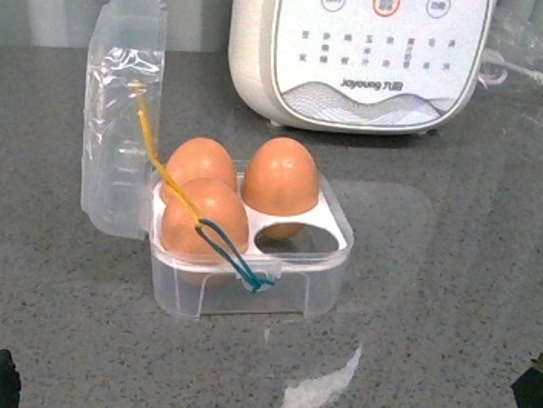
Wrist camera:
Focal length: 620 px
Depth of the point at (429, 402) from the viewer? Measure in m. I'd say 0.264 meters.
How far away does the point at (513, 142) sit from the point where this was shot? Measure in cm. Close to 54.4 centimeters.
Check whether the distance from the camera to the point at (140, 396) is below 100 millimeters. No.
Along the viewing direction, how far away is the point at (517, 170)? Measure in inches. Depth: 19.5 inches.
